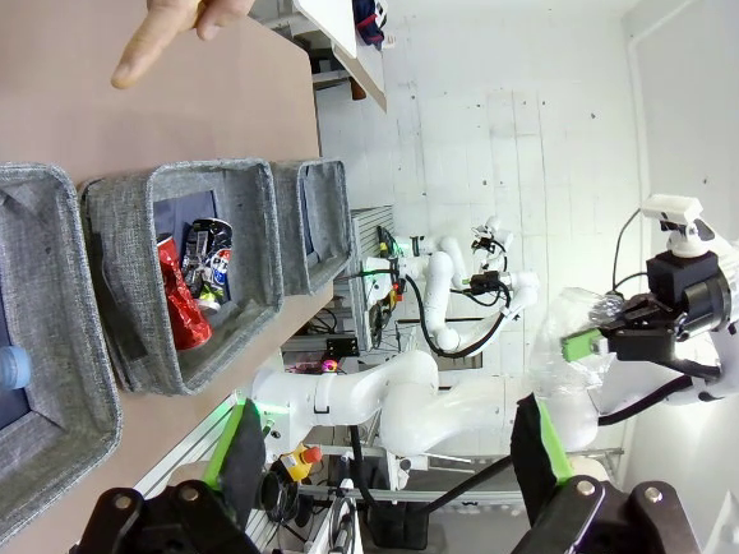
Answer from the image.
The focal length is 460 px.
- Along the viewing direction, how far away is the point at 398,132?
A: 7.65 metres
B: 16.73 metres
C: 3.50 metres
- C
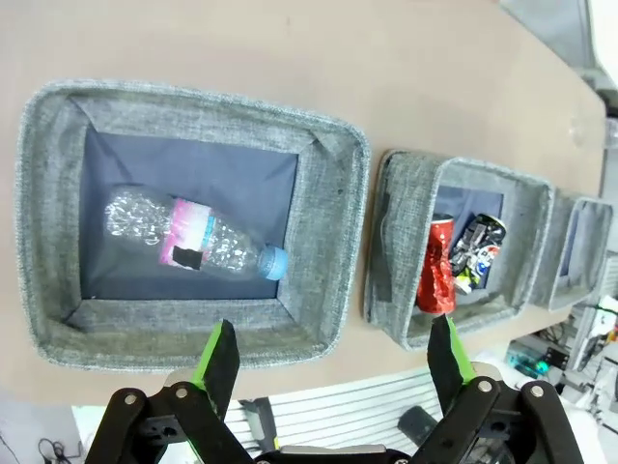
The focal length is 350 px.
- Along the viewing direction, how far away is the point at 67,195?
A: 0.48 metres
B: 0.26 metres
- B
